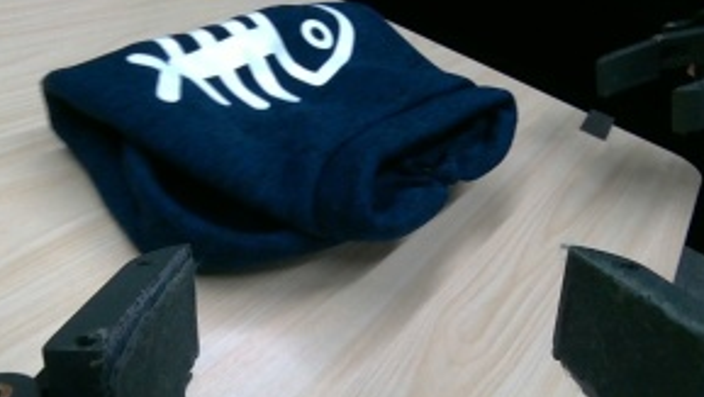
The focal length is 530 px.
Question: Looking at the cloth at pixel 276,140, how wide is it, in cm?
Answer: The true width of the cloth at pixel 276,140 is 20.8 centimeters.

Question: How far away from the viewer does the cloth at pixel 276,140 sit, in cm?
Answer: The camera is separated from the cloth at pixel 276,140 by 22.8 centimeters.

